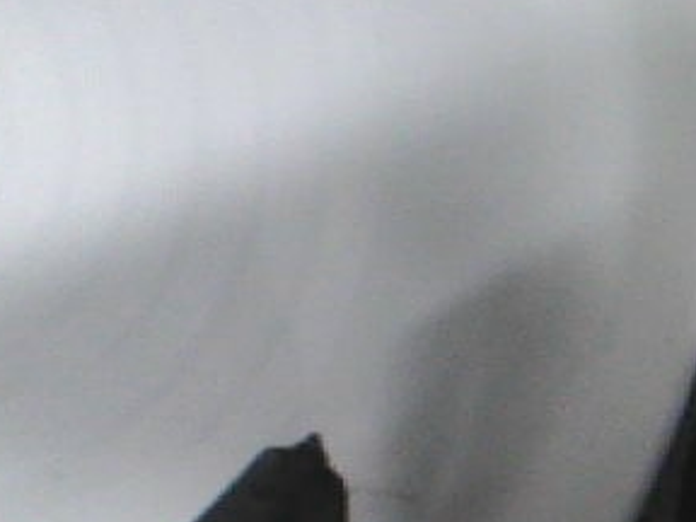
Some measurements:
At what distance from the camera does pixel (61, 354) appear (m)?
From the viewpoint of this photo, pixel (61, 354) is 0.142 m away.
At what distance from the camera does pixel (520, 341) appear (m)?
From the viewpoint of this photo, pixel (520, 341) is 0.130 m away.
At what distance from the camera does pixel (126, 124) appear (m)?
From the viewpoint of this photo, pixel (126, 124) is 0.136 m away.
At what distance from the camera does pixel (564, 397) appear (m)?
From the viewpoint of this photo, pixel (564, 397) is 0.130 m away.
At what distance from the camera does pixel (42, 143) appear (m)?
From the viewpoint of this photo, pixel (42, 143) is 0.138 m away.
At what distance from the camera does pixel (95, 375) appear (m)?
From the viewpoint of this photo, pixel (95, 375) is 0.141 m away.
